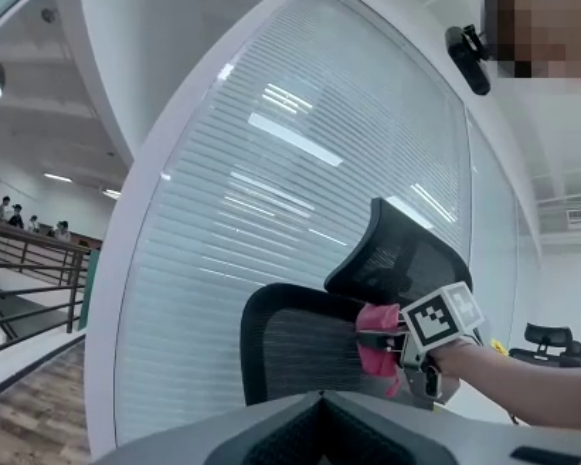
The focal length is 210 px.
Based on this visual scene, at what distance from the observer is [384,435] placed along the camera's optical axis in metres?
0.046

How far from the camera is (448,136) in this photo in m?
0.882

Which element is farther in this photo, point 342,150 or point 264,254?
point 342,150

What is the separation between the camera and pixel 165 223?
34.4 cm

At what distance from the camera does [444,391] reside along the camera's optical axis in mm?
202

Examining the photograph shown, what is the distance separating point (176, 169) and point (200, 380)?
1.217ft

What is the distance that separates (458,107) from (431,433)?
1658 mm

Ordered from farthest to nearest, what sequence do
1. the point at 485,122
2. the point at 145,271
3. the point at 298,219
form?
the point at 485,122
the point at 298,219
the point at 145,271

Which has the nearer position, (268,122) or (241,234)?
(241,234)

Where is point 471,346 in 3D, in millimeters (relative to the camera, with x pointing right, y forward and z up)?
(236, 193, -139)

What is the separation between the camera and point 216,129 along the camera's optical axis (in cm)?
41.7

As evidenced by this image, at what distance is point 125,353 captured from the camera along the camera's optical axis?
267mm

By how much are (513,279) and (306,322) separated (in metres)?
1.859

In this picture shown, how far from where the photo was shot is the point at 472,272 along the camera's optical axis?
742 mm

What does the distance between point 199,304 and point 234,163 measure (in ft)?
0.880

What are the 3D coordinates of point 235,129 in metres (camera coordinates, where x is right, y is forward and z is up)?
(-0.113, 0.436, 0.213)

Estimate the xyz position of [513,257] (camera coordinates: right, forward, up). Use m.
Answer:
(1.716, 1.150, -0.092)

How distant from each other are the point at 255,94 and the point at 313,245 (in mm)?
371

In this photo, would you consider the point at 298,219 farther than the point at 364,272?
Yes

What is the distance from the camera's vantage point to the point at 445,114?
93.5 centimetres

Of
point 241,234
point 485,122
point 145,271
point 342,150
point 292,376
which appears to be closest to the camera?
point 292,376

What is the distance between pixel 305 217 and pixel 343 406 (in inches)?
15.99

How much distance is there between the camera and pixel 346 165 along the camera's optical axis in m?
0.547
